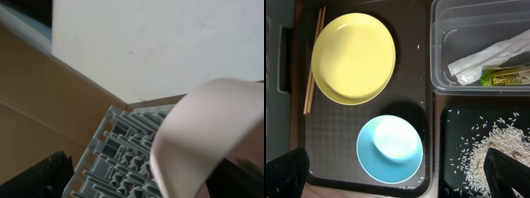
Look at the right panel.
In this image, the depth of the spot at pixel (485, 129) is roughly 31.8 centimetres.
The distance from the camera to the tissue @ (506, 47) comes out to 28.7 centimetres.
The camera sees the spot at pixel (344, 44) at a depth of 38.3 centimetres.
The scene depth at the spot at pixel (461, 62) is 31.0 centimetres.
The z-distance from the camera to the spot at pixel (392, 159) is 35.5 centimetres.
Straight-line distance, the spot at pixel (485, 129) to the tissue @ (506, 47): 14.2 centimetres.
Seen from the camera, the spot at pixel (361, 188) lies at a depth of 37.0 centimetres.
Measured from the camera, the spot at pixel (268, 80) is 36.5 centimetres away.
